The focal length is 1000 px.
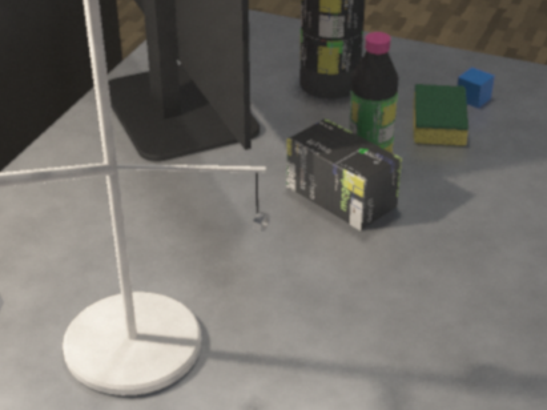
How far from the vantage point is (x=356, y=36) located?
1.379m

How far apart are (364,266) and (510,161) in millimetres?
291

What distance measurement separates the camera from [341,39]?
1368 millimetres

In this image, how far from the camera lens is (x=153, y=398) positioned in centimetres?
97.3

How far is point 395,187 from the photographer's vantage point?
119.6cm

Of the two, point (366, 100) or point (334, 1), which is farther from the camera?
point (334, 1)

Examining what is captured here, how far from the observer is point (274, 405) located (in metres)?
0.966

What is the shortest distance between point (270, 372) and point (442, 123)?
47.3cm

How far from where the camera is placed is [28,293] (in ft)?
3.593

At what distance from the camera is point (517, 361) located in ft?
3.326

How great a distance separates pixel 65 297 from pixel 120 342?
0.111 metres

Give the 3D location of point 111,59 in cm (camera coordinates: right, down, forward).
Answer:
(-28.9, -25.9, 178.8)

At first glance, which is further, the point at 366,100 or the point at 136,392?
the point at 366,100

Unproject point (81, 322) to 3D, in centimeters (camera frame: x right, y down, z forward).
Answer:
(-19.9, 12.3, 103.8)

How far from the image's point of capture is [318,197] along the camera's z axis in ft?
3.984

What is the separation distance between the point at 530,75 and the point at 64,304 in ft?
2.552

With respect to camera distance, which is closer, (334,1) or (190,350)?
(190,350)
